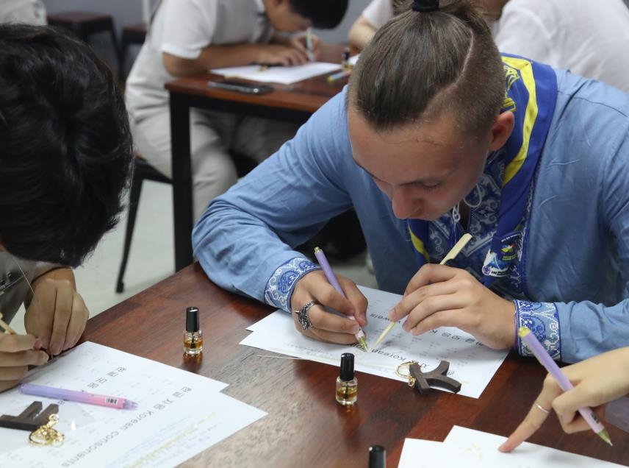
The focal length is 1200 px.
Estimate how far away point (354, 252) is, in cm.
325.1
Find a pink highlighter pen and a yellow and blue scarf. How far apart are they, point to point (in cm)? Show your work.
Pink highlighter pen: at (77, 396), depth ~ 130.9 cm
Yellow and blue scarf: at (517, 160), depth ~ 150.5 cm
Offset across the image ~ 57.8 cm
Depth offset = 150.5 - 130.9 = 19.6 cm
Distance = sqrt(offset across the image**2 + depth offset**2) = sqrt(57.8**2 + 19.6**2) = 61.0 cm
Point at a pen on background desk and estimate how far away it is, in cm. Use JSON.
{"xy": [561, 380], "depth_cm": 125.8}
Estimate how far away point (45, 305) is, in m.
1.451
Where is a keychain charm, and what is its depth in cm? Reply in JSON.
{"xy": [428, 377], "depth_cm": 135.2}
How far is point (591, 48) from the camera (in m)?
2.279
